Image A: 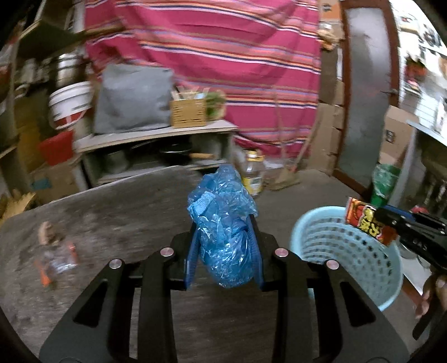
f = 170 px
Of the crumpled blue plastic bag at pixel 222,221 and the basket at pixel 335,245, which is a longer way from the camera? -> basket
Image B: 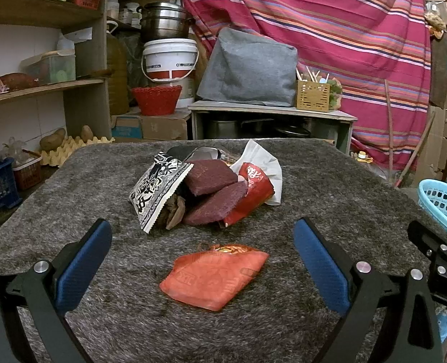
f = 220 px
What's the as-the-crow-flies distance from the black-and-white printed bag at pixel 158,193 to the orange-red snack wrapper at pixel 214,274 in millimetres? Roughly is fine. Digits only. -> 114
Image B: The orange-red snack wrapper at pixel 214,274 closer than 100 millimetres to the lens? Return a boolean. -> false
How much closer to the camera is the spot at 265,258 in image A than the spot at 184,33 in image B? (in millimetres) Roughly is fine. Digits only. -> 903
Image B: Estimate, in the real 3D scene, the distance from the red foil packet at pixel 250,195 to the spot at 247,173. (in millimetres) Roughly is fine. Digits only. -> 28
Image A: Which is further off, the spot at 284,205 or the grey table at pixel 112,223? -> spot at 284,205
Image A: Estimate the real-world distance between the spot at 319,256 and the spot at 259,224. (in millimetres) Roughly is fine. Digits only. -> 622
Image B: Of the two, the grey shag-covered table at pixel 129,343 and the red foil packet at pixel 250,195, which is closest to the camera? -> grey shag-covered table
